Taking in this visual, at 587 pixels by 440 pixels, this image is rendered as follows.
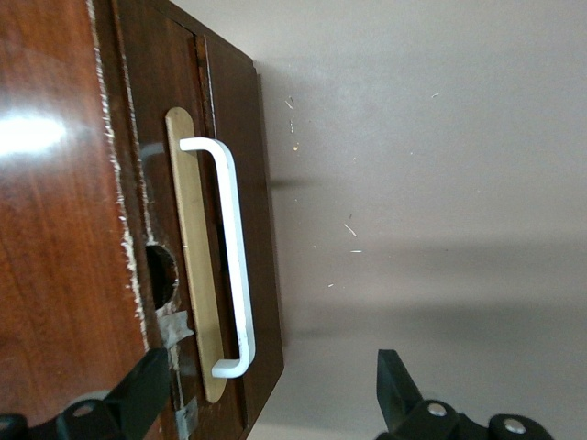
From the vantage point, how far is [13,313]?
220mm

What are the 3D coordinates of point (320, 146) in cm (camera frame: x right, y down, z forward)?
(2.5, -7.9, 36.1)

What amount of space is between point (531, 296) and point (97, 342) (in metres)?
0.36

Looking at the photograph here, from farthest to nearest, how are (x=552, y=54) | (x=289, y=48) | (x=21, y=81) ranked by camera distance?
1. (x=289, y=48)
2. (x=552, y=54)
3. (x=21, y=81)

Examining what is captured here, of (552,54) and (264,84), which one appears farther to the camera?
(264,84)

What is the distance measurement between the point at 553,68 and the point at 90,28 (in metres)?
0.34

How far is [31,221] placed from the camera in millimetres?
203

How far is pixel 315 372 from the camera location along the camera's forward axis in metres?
0.41

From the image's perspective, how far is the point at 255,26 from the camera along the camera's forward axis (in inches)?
14.09

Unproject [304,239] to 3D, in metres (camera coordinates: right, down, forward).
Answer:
(0.008, 0.017, 0.382)

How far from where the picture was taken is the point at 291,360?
41.2 centimetres

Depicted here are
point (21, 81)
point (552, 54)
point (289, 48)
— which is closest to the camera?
point (21, 81)

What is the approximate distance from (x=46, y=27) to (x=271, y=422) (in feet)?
1.44

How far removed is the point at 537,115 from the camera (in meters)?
0.30

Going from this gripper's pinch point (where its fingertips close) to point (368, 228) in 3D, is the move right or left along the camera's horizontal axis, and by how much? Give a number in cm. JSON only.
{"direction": "right", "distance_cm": 8.3}

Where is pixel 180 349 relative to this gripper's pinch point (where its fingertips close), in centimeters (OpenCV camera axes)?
(-6.1, 1.5, 5.4)

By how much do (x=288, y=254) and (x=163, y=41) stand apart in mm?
238

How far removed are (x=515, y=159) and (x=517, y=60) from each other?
0.08 meters

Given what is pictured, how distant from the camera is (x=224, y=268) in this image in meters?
0.27

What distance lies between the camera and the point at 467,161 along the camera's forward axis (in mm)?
327

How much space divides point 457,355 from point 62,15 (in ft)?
1.35

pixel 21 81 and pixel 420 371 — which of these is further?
pixel 420 371

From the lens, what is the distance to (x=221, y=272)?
0.26 metres

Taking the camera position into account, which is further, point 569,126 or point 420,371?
point 420,371

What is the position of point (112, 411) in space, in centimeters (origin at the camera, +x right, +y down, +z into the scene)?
(-5.9, 6.0, 11.3)

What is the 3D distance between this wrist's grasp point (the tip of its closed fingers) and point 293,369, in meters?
0.27

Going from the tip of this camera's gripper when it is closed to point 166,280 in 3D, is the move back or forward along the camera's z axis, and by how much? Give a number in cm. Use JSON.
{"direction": "forward", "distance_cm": 5.3}
